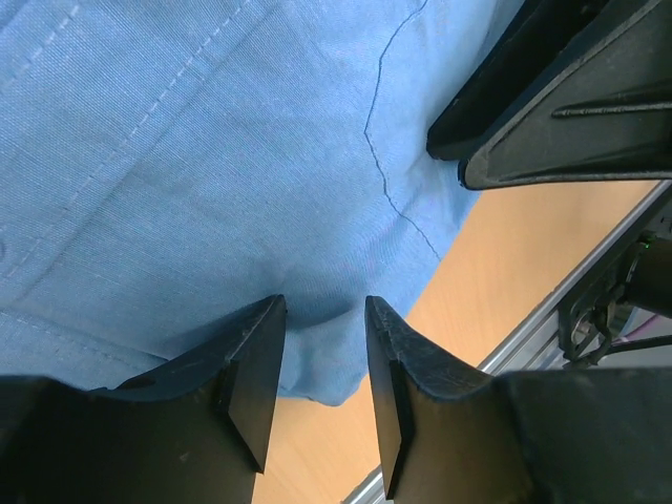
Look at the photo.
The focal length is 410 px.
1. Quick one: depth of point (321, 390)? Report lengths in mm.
~171 millimeters
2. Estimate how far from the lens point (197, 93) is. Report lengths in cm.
~10.3 centimeters
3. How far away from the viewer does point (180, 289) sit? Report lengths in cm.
~12.3 centimeters
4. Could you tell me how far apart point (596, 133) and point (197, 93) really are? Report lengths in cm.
~12.2 centimeters
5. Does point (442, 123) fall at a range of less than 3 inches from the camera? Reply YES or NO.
NO
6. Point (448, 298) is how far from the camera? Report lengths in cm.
~21.5 centimeters
